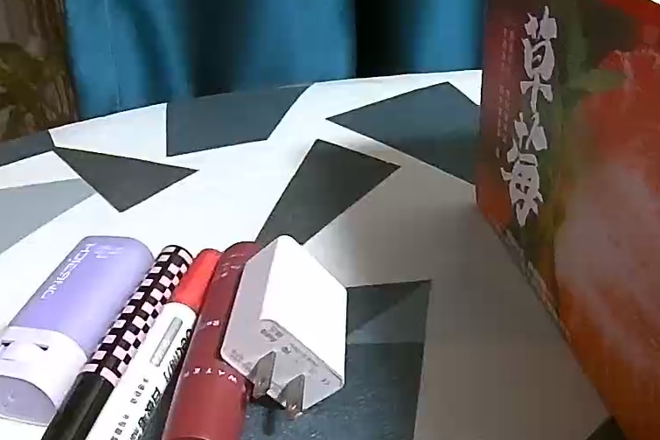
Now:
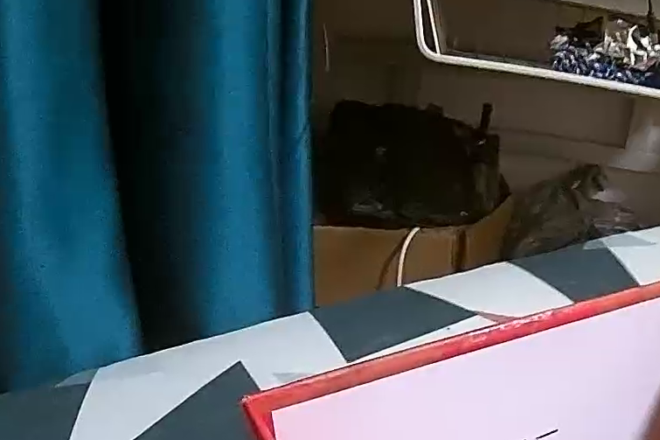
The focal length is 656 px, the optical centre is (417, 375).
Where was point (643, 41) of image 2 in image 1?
out of view
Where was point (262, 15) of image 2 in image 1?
out of view
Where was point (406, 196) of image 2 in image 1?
hidden
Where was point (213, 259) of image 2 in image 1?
[428, 11]
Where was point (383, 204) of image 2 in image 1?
hidden
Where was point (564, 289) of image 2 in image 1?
out of view
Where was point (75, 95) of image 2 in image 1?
out of view
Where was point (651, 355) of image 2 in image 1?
out of view
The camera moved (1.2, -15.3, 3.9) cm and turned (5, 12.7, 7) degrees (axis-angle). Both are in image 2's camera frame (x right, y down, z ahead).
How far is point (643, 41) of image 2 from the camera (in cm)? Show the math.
Same point in image 1: out of view, so can't triangulate
Estimated depth ≈ 56.3 cm
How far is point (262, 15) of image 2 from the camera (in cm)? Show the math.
Same point in image 1: out of view, so can't triangulate
Estimated depth ≈ 34.7 cm
